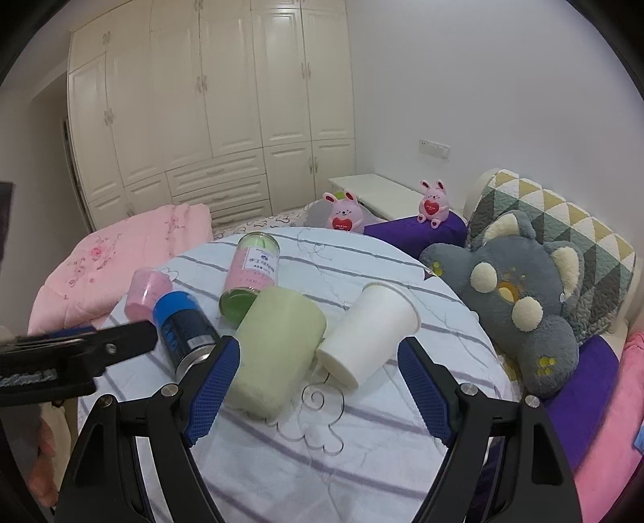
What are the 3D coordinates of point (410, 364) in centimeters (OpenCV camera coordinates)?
(4.1, 3.9, 10.0)

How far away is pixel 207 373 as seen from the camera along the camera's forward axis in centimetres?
8.3

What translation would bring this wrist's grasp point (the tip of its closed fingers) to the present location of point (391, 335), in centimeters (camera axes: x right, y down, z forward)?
(6.4, 1.7, 8.1)

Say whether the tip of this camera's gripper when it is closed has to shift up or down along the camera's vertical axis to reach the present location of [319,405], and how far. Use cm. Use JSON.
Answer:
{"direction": "down", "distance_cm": 8.2}

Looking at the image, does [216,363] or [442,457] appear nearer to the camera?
[216,363]

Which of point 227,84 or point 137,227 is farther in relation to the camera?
point 227,84

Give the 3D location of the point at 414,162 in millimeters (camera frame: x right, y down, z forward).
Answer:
(597, -705, 1342)

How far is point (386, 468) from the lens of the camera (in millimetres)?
149

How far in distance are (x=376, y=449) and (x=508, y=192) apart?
3.000 ft

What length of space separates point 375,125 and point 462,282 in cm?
144.6

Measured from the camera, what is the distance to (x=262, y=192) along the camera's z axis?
1.93 meters

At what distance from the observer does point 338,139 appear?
1877 mm

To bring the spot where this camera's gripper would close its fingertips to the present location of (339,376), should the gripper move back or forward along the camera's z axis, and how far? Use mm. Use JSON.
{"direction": "forward", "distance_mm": 79}

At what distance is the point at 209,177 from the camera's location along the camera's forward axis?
169.9cm

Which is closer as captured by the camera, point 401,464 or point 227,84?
point 401,464

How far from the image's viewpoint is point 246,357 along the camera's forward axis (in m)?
0.19

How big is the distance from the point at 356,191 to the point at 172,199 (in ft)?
4.65

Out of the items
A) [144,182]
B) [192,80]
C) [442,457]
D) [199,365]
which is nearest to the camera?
[199,365]

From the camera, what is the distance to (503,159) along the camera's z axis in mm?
750

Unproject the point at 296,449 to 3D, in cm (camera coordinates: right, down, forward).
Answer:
(-1.8, 14.5, 17.1)

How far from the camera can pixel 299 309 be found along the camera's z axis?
21.9 centimetres

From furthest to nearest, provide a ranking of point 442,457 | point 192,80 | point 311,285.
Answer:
point 192,80, point 311,285, point 442,457

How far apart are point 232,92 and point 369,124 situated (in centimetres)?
107.3

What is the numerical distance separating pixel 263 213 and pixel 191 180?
677mm

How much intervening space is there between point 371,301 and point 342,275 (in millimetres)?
139

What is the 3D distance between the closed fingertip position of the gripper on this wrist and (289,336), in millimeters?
80

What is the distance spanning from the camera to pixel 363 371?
0.642ft
